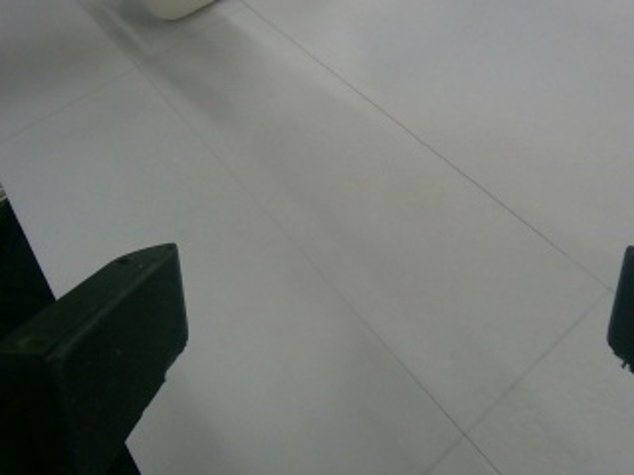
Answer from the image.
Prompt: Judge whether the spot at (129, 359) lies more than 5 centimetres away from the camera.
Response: Yes.

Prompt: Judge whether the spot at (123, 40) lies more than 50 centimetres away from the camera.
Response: No.

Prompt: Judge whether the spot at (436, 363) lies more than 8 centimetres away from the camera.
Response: Yes.

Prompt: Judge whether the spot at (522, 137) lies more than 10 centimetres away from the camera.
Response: Yes.

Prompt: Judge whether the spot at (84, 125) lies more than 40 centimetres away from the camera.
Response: No.

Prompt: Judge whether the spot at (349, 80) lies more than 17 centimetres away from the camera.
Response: Yes.

